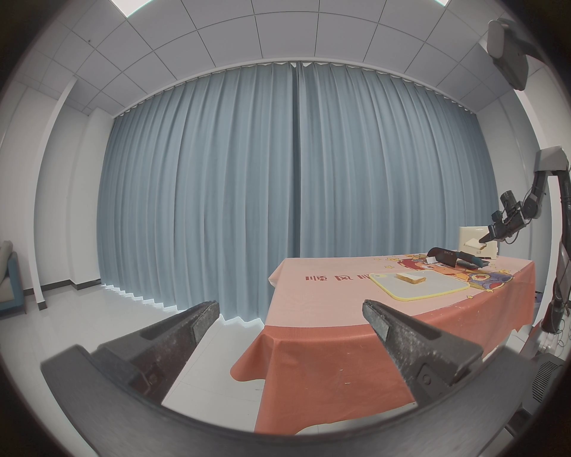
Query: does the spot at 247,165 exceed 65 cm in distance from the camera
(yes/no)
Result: Yes
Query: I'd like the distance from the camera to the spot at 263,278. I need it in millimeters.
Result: 1289 mm
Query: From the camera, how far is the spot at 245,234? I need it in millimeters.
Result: 1301 mm
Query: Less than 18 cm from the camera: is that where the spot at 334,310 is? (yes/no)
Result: No
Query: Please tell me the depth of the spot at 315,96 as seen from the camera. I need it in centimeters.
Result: 125.9 cm
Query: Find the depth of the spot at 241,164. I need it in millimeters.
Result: 1295 mm
